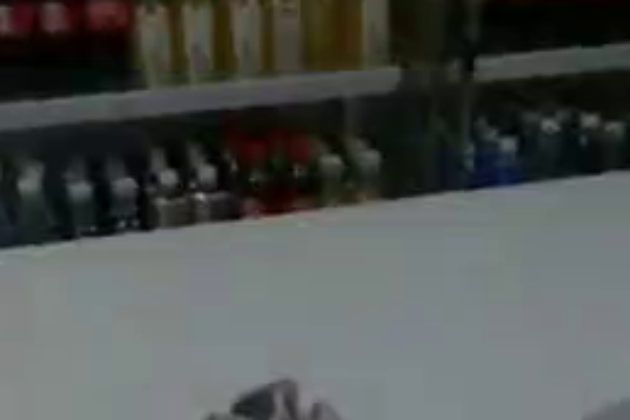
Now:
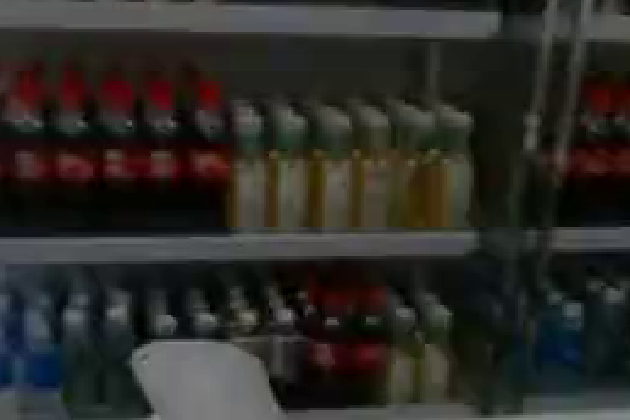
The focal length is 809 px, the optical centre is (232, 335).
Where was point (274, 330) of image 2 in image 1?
[197, 190]
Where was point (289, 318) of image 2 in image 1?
[211, 175]
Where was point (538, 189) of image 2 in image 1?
[459, 15]
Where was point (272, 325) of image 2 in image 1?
[194, 185]
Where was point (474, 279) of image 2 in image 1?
[403, 120]
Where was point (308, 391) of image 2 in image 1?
hidden
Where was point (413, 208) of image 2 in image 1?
[330, 46]
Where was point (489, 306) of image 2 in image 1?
[420, 146]
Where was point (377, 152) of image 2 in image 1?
out of view
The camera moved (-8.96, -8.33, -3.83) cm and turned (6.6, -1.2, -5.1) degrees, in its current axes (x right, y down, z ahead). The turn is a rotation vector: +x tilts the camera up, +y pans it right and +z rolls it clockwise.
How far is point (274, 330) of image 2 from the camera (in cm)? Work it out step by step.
Same point in image 1: (197, 190)
Lens distortion: small
Without the rotation = (197, 190) rotated by (-6.6, 1.2, 5.1) degrees = (223, 283)
Parallax in x = 223 − 274 = -51 px
Pixels from centre = 223 − 232 = -9 px
Depth = (focal length × move right − pixels from centre × move ahead) / parallax = (809 × (-8.96) − (-9) × (-3.83)) / (-51) = (-7248.64 − 34.47) / (-51) = -7283.11 / (-51) = 142.8 cm
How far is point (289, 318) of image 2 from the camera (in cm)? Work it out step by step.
Same point in image 1: (211, 175)
Lens distortion: small
Without the rotation = (211, 175) rotated by (-6.6, 1.2, 5.1) degrees = (238, 270)
Parallax in x = 238 − 289 = -51 px
Pixels from centre = 238 − 232 = 6 px
Depth = (focal length × move right − pixels from centre × move ahead) / parallax = (809 × (-8.96) − 6 × (-3.83)) / (-51) = (-7248.64 − (-22.98)) / (-51) = -7225.66 / (-51) = 141.7 cm
